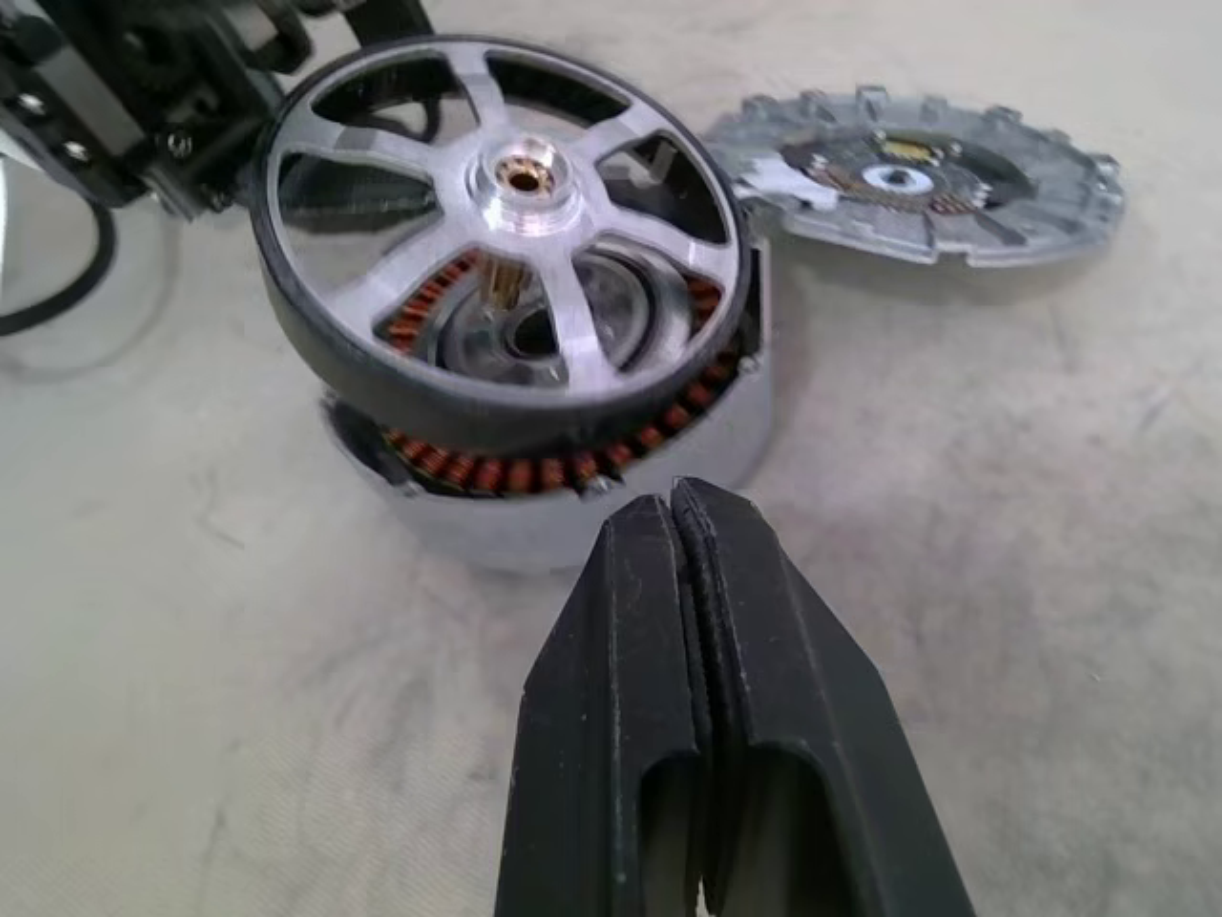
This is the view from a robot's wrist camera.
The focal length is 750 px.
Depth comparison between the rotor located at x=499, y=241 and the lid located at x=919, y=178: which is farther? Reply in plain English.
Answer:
From the camera's viewpoint, the farther of the rotor located at x=499, y=241 and the lid located at x=919, y=178 is the lid.
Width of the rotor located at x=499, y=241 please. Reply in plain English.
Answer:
Edge to edge, the rotor located at x=499, y=241 spans 8.3 cm.
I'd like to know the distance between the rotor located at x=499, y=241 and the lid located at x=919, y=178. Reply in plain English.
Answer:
Straight-line distance, the rotor located at x=499, y=241 to the lid located at x=919, y=178: 10.6 cm.
